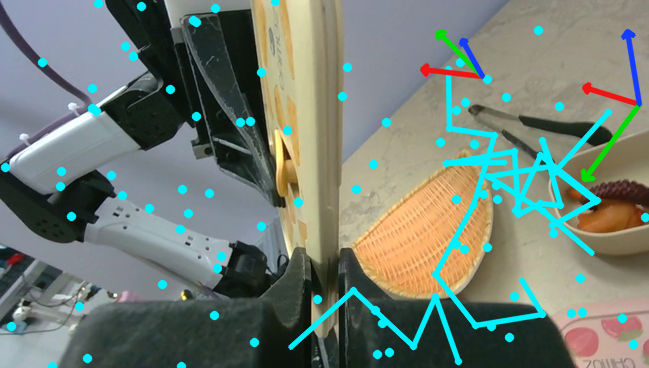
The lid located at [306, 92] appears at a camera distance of 9.1 centimetres.
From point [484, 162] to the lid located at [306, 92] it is 45.7 centimetres.
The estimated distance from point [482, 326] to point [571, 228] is 33.7 centimetres.
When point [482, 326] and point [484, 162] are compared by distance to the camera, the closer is point [482, 326].
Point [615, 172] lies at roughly 33.9 centimetres from the camera.
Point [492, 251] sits 39.4 centimetres from the camera.
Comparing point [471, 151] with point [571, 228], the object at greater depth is point [471, 151].
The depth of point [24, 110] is 58.2 centimetres.
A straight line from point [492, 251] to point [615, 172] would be 14.7 centimetres long.
